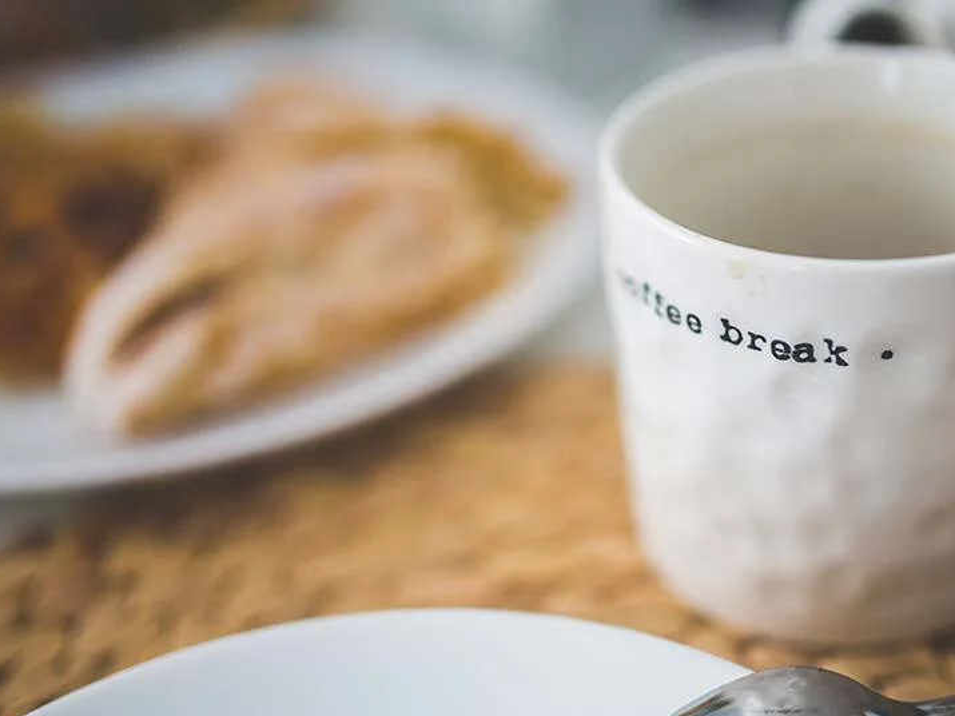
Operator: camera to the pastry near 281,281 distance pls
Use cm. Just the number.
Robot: 41.4
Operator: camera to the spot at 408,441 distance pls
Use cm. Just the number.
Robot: 40.5
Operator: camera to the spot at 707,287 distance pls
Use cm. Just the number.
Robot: 30.0
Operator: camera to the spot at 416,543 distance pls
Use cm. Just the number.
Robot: 37.4
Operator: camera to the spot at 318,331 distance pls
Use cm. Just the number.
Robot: 40.8
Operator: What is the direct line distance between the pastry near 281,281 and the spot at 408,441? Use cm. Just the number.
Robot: 4.7
